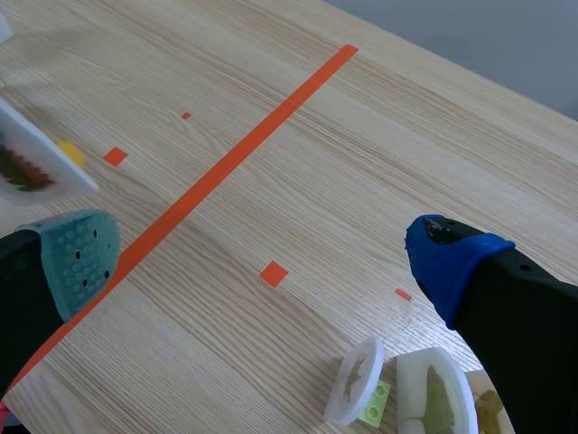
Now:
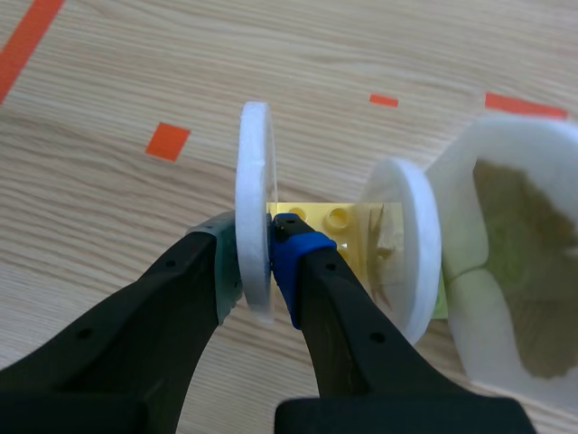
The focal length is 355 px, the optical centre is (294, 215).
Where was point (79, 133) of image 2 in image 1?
[226, 250]
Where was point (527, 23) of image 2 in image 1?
hidden
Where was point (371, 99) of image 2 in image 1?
[396, 291]
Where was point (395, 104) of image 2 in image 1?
[408, 299]
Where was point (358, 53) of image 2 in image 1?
[397, 259]
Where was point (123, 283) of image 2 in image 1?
[225, 350]
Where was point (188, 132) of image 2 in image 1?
[286, 273]
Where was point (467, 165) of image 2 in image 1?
[427, 366]
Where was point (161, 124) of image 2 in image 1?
[272, 261]
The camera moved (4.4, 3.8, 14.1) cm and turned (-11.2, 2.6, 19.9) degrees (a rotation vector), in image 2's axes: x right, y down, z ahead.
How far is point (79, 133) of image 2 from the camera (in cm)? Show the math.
Same point in image 1: (226, 250)
Lens distortion: small
Without the rotation = (226, 250) rotated by (11.2, -2.6, -19.9) degrees = (214, 206)
Disparity in x = 214 - 79 = 135 px
Pixels from centre = 214 - 294 = -80 px
Depth = (focal length · move right - pixels from centre · move ahead) / disparity = (355 · 4.4 - (-80) · 14.1) / 135 = (1562 - (-1128)) / 135 = 2690 / 135 = 19.9 cm
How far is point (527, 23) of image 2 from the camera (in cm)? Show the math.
Same point in image 1: hidden, so can't triangulate
Depth ≈ 21.1 cm
